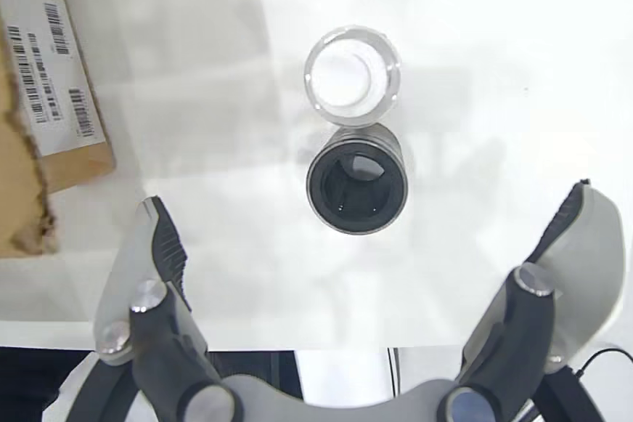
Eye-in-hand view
Question: If the white cap seen at column 349, row 79 were put where the dark metal bearing cylinder seen at column 356, row 181 is and the dark metal bearing cylinder seen at column 356, row 181 where the white cap seen at column 349, row 79 is, would the dark metal bearing cylinder seen at column 356, row 181 be moving away from the camera?
Answer: no

Question: Suppose you list the objects from nearest to farthest relative to the camera. Is the white cap seen at column 349, row 79 listed later than the dark metal bearing cylinder seen at column 356, row 181?
Answer: no

Question: Could the gripper sweep through the whole left half of the photo and hit the part of the cardboard box seen at column 1, row 117?
Answer: yes

